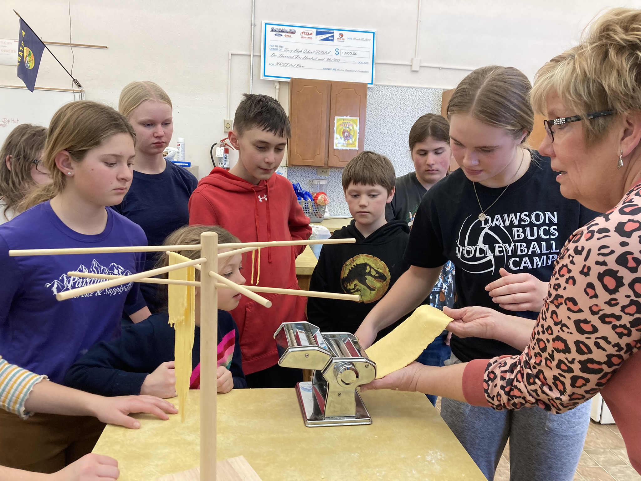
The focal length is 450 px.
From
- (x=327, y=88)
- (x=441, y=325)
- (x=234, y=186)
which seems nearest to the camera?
(x=441, y=325)

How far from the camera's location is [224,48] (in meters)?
4.24

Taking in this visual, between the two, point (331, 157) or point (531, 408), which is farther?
point (331, 157)

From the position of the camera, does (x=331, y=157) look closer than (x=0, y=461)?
No

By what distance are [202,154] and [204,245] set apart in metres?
3.99

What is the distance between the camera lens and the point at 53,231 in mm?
1150

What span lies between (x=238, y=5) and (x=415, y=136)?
2.88 metres

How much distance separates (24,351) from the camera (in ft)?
3.58

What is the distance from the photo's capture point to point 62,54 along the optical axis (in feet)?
13.1

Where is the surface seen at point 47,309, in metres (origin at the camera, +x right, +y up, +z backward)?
(-0.67, -0.17, -1.11)

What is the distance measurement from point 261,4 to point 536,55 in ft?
9.38

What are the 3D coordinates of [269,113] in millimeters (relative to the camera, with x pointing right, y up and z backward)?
(-197, 484, -1711)

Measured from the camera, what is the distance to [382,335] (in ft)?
5.63

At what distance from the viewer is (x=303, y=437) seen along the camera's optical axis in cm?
88

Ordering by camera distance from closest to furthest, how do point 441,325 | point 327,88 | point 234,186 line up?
point 441,325, point 234,186, point 327,88

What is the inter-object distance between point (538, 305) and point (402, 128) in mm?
3760

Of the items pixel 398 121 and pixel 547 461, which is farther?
pixel 398 121

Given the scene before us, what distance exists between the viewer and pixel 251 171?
1.69 metres

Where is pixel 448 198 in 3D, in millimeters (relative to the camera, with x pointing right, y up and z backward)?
(361, 117, -1257)

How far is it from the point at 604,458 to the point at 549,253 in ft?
5.78

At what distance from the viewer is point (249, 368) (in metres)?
1.66

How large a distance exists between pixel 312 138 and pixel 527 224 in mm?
3133

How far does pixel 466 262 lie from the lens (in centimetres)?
120
